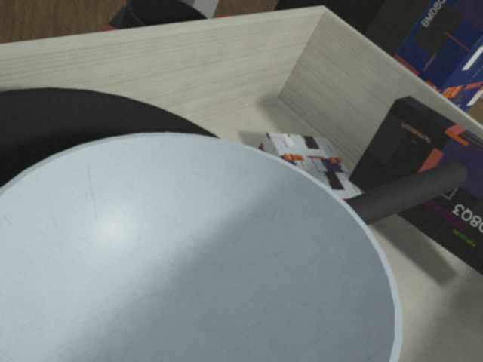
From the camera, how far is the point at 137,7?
1.519ft

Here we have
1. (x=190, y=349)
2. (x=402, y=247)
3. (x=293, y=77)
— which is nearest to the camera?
(x=190, y=349)

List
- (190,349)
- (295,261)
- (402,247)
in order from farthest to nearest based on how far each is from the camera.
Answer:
(402,247)
(295,261)
(190,349)

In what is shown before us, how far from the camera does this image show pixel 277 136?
49.8 cm

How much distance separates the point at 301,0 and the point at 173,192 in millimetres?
2218

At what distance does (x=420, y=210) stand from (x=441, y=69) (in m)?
0.142

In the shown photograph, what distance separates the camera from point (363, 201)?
1.124 feet

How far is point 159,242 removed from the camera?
28.0cm

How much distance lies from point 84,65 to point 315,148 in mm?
252

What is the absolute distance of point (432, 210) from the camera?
452 mm

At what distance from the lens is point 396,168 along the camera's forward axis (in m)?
0.462

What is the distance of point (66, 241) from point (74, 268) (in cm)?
1.4

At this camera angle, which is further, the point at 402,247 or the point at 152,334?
the point at 402,247

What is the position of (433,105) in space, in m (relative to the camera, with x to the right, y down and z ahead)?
(0.186, -0.074, 0.498)

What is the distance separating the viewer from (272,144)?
488mm

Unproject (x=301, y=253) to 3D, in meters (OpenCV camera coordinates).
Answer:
(0.031, 0.038, 0.266)

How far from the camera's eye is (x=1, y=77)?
0.289 metres

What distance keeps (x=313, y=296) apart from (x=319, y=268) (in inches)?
0.54

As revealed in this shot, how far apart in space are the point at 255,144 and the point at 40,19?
1.584m

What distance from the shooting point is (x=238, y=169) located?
276mm

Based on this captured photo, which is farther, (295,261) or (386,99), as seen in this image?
(386,99)

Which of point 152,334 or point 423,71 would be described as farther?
point 423,71

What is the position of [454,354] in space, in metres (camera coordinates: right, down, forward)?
(0.176, 0.144, 0.424)
